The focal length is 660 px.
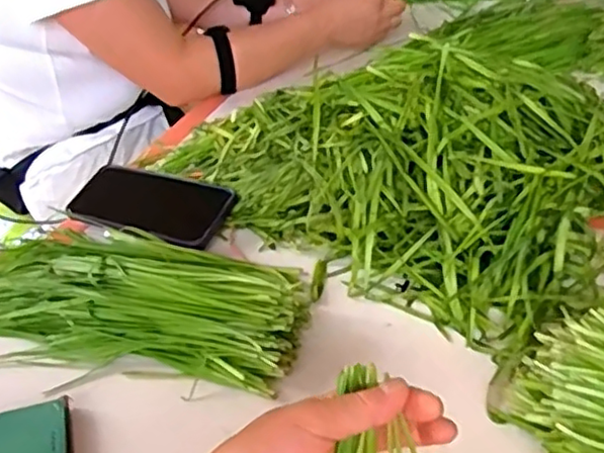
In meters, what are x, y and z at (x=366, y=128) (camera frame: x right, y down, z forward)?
(0.052, -0.082, 0.577)

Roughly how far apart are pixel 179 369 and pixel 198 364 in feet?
0.07

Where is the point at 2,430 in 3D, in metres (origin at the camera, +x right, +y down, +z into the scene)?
(-0.203, 0.138, 0.418)

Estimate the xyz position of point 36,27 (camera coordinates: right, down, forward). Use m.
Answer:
(-0.336, -0.249, 0.816)

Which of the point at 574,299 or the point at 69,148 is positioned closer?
the point at 574,299

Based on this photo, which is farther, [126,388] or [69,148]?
[69,148]

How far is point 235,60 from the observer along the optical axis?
88.6 cm

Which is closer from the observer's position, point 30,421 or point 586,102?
point 30,421

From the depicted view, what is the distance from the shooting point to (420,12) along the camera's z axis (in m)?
1.10

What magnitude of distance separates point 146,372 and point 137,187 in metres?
0.28

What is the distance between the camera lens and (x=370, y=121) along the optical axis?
58.1 cm

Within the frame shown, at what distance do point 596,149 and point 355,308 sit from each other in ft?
0.82

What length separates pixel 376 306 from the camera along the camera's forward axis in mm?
530

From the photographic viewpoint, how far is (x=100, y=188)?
0.69 meters

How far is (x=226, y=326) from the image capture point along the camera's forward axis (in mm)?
472

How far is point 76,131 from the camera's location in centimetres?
93.6

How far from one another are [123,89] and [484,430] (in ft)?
2.32

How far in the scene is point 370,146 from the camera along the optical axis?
57.0 cm

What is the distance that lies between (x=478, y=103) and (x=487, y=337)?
209 millimetres

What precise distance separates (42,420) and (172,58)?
62.6 cm

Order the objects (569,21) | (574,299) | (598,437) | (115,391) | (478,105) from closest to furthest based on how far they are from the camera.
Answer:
(598,437) < (115,391) < (574,299) < (478,105) < (569,21)

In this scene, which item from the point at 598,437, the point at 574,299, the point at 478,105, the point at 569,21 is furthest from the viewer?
the point at 569,21

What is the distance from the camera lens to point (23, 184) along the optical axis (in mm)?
976
